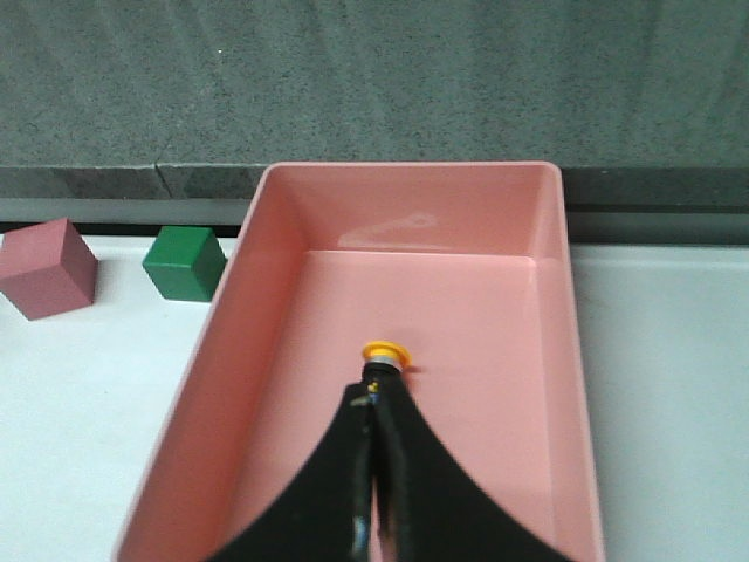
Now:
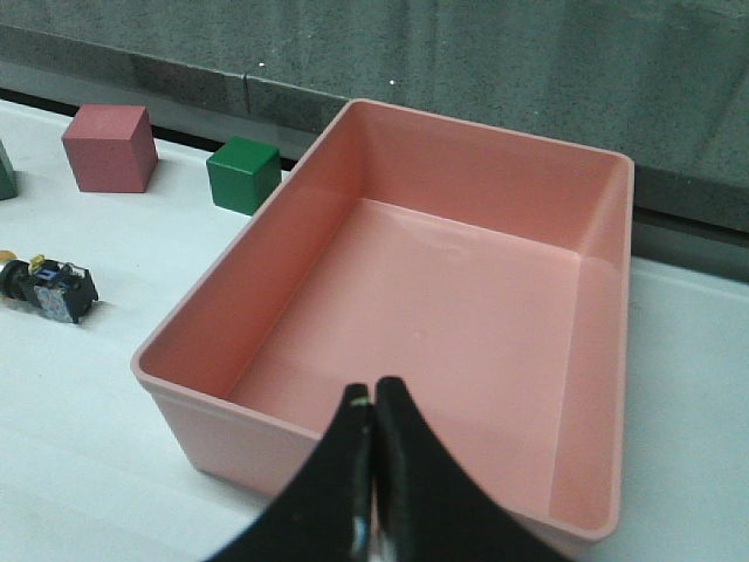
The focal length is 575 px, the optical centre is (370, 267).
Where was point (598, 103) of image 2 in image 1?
[515, 100]
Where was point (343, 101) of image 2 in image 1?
[261, 168]
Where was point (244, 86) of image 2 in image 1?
[157, 174]
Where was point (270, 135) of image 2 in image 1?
[201, 210]
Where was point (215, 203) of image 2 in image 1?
[165, 297]
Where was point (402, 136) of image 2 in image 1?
[329, 190]
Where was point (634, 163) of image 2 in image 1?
[560, 168]
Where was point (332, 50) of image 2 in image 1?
[239, 107]
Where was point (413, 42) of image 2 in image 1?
[319, 73]
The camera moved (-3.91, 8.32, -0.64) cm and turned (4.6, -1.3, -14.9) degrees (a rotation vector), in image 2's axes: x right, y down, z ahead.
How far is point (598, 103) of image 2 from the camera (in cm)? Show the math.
Match in image 1: (515, 100)
Lens distortion: small
Corrected for the turn = (515, 100) rotated by (-4.6, 1.3, 14.9) degrees = (558, 191)
Shift in y = 191 − 103 = 88 px
Pixels from centre = 191 − 267 = -76 px
Depth = (focal length × move down − pixels from centre × move ahead) ÷ shift = (575 × 8.32 − (-76) × (-0.64)) ÷ 88 = (4784 − 48.64) ÷ 88 = 4735.36 ÷ 88 = 53.8 cm
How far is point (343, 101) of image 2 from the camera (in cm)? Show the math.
Match in image 1: (261, 168)
Lens distortion: small
Corrected for the turn = (261, 168) rotated by (-4.6, 1.3, 14.9) degrees = (298, 192)
Shift in y = 192 − 101 = 91 px
Pixels from centre = 192 − 267 = -75 px
Depth = (focal length × move down − pixels from centre × move ahead) ÷ shift = (575 × 8.32 − (-75) × (-0.64)) ÷ 91 = (4784 − 48) ÷ 91 = 4736 ÷ 91 = 52.0 cm
